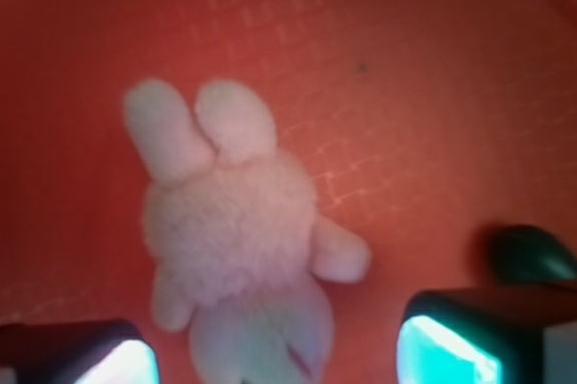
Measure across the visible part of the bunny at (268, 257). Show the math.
Real size: about 4.9 cm
Opposite edges: (155, 274), (366, 244)
Apparent size = sqrt((366 - 155)^2 + (274 - 244)^2) = 213 px
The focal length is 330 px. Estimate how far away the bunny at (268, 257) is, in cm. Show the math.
Distance = focal length * real size / apparent size = 330 * 4.9 / 213 = 7.6 cm
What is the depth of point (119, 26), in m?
0.09
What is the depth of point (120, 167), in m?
0.09
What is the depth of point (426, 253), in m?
0.10
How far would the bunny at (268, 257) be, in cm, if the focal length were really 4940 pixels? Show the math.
Distance = focal length * real size / apparent size = 4940 * 4.9 / 213 = 113.6 cm
